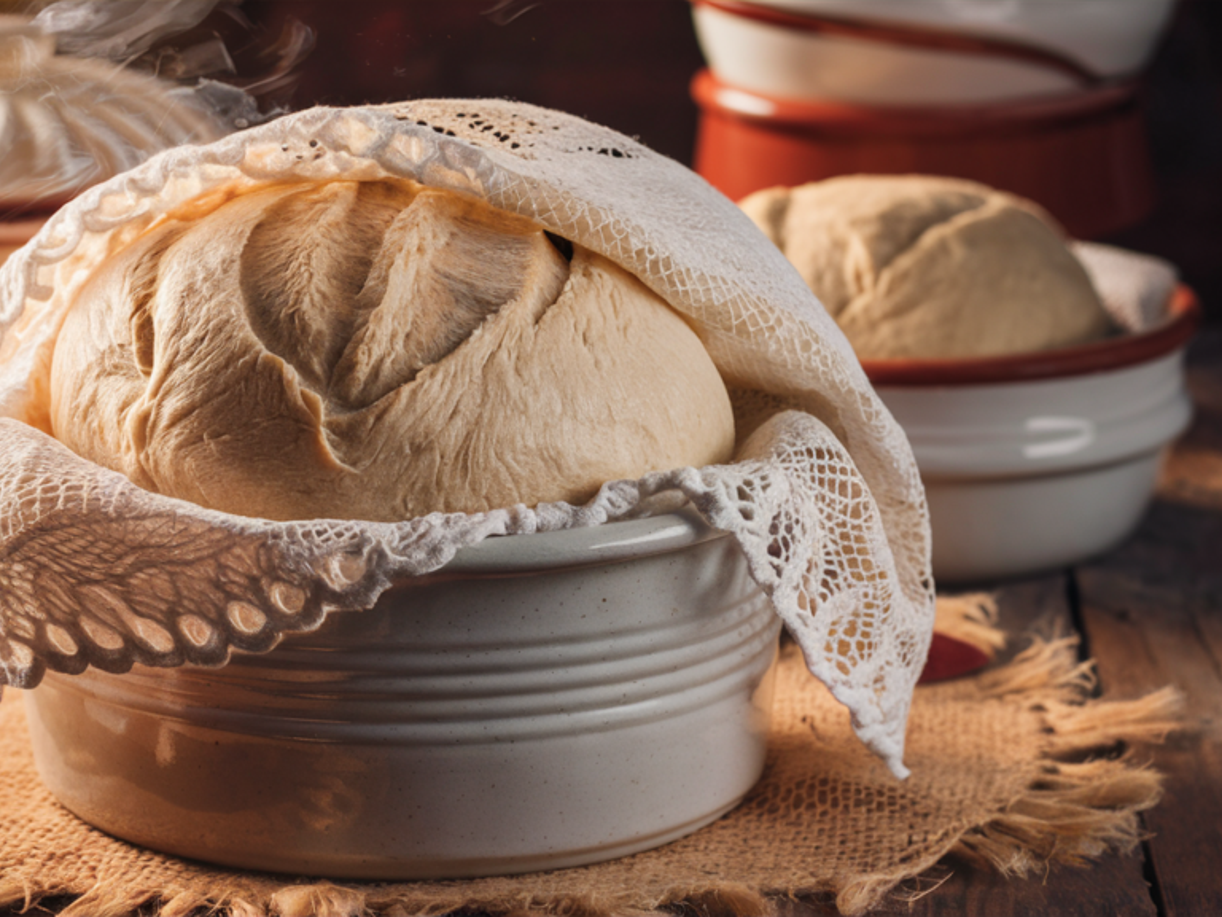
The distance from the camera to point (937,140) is 107 centimeters.
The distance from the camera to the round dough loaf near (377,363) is 67 centimeters.
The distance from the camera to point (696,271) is 69 centimeters.
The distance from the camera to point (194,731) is 66 centimeters.
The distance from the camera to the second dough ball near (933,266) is 90 centimeters.
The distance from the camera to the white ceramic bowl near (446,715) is 65 centimeters.
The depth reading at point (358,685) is 65 centimeters.
